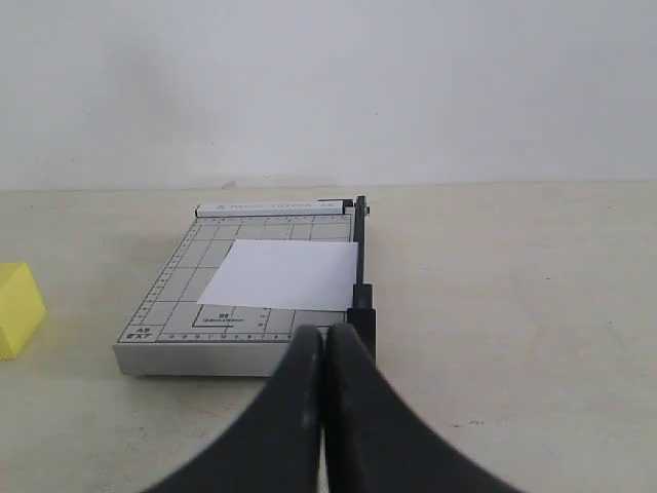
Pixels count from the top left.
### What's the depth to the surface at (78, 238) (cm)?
Around 61.3 cm.

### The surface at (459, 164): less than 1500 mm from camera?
Yep.

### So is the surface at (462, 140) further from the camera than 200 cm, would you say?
Nope.

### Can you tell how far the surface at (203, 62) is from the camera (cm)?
Around 63.3 cm.

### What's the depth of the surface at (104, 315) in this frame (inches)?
Around 18.7 in.

